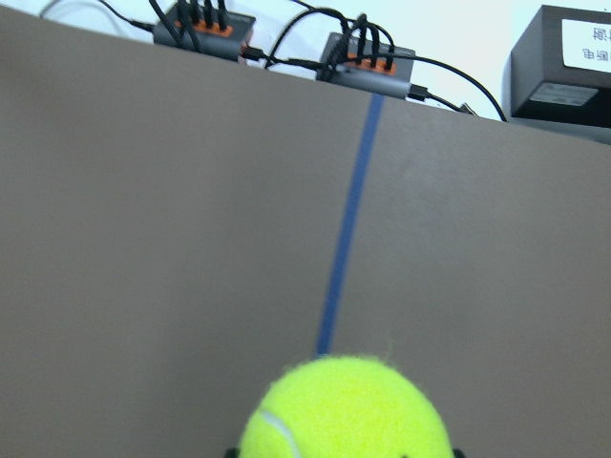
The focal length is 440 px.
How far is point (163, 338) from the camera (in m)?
0.306
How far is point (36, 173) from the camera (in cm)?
33.3
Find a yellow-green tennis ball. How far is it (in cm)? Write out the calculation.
Pixel: (397, 420)
Edges: (259, 407), (432, 407)
Size in the image = 432 - 259 = 173 px
Actual size ≈ 5.6 cm
Distance = focal length · actual size / size in the image = 440 · 5.6 / 173 = 14.2 cm
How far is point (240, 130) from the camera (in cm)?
33.8
